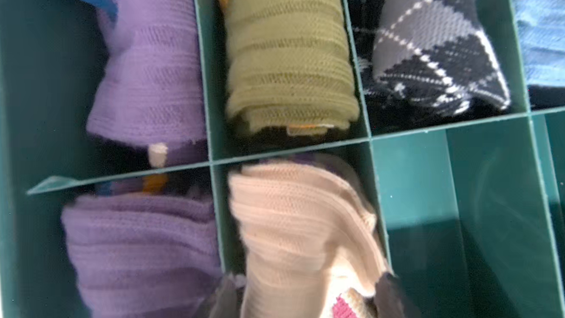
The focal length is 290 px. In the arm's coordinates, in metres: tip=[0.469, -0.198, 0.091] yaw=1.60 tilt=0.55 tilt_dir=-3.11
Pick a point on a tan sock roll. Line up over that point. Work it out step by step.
Tan sock roll: pixel (294, 228)
Spot straight below the gripper: (301, 291)
Gap right in the picture: about -0.001 m
Gap up in the picture: about 0.020 m
Picture right, in the arm's axes = (cos(yaw), sin(yaw)) = (cos(1.60), sin(1.60)) = (-0.029, 1.000)
Picture up, in the arm's axes = (-sin(yaw), cos(yaw)) = (-1.000, -0.029)
Move = gap right * picture right + gap up * picture up = -0.001 * (-0.029, 1.000) + 0.020 * (-1.000, -0.029) = (-0.020, -0.002) m
Goal = tip + move = (0.469, -0.198) + (-0.020, -0.002) = (0.449, -0.200) m
Distance to move = sqrt((-0.020)^2 + (-0.002)^2) = 0.02010 m
Lined up before the move (within 0.02 m)? 0.02010 >= 0.02, so no
